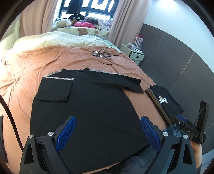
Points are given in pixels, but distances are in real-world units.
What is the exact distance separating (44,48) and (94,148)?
964 mm

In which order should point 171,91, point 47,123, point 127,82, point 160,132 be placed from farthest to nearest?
1. point 171,91
2. point 127,82
3. point 47,123
4. point 160,132

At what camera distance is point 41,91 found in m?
0.365

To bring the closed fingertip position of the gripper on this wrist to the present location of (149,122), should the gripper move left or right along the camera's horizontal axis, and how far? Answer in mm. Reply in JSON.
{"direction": "right", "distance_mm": 52}

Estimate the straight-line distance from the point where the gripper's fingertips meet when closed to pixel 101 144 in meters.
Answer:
0.238

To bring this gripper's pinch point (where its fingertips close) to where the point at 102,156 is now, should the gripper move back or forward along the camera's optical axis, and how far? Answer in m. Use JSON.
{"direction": "forward", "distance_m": 0.121}

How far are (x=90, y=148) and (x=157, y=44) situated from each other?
6.090ft

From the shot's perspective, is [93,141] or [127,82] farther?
[127,82]

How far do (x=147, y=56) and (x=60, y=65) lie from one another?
5.492ft

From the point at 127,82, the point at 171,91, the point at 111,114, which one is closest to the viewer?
the point at 111,114

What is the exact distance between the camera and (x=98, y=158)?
9.49 inches

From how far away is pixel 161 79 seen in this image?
1373mm

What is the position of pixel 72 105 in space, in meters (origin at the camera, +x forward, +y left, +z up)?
(0.378, 0.172, -0.064)

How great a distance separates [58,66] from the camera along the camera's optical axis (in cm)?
56.3

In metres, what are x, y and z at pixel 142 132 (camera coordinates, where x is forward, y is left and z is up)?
(0.364, -0.185, -0.206)

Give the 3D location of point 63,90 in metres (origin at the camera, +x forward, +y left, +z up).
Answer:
(0.416, 0.247, 0.010)

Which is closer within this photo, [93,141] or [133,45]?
[93,141]

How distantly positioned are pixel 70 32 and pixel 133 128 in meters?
1.622

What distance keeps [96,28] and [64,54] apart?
42.46 inches

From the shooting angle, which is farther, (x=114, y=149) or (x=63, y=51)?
(x=63, y=51)

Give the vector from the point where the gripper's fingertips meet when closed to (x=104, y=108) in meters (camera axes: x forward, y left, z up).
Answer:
(0.283, 0.016, -0.046)

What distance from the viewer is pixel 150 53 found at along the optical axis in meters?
1.431

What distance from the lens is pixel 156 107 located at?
1.724 ft

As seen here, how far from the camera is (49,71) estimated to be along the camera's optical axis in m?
0.500

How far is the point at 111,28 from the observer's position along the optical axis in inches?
47.76

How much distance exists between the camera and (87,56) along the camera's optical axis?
0.743 metres

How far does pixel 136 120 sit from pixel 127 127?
0.074 m
